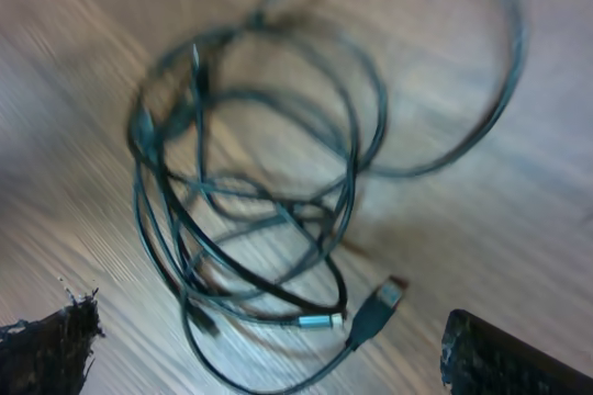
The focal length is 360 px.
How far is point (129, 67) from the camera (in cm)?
27.8
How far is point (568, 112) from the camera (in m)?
0.182
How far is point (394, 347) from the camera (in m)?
0.219
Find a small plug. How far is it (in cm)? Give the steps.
Pixel: (376, 312)
Opposite edges: (349, 347), (397, 283)
Size in pixels = sqrt((397 - 349)^2 + (347 - 283)^2) = 80 px
Physical size ≈ 5.1 cm
Distance from the camera = focal length * physical size / size in pixels = 360 * 5.1 / 80 = 22.9 cm
